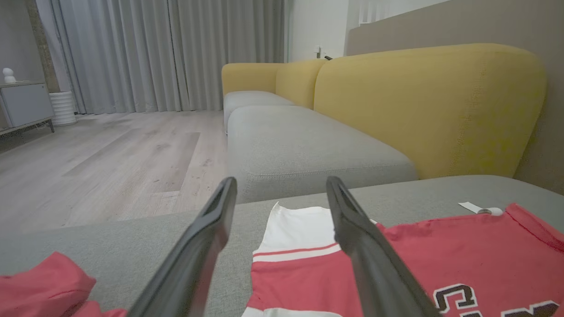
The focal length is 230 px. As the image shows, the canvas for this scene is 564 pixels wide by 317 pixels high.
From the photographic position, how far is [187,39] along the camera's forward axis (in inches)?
120.39

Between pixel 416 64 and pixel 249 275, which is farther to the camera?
pixel 416 64

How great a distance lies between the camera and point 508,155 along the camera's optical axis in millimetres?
654

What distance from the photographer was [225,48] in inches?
126.33

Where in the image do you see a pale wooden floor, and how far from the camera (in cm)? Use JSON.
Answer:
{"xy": [100, 160], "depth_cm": 148.3}

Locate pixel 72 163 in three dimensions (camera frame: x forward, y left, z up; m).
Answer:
(1.442, 1.396, -0.031)

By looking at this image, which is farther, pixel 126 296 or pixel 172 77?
pixel 172 77

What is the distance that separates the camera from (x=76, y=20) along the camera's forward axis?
2673 mm

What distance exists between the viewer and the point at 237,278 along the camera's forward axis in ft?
0.74

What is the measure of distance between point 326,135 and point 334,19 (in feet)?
4.97

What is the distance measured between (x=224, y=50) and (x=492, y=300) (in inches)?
141.40

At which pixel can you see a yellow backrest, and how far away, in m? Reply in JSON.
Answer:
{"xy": [422, 109], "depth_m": 0.719}

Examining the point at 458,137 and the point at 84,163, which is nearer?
the point at 458,137

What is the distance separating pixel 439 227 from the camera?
29.8 cm

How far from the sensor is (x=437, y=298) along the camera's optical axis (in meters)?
0.20

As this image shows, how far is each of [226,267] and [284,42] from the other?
356.9 cm

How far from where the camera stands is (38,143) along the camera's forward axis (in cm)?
179.2

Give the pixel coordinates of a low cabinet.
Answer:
(21, 105)

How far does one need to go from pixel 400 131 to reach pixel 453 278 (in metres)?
0.67

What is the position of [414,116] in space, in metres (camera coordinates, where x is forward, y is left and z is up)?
(0.749, -0.442, 0.139)
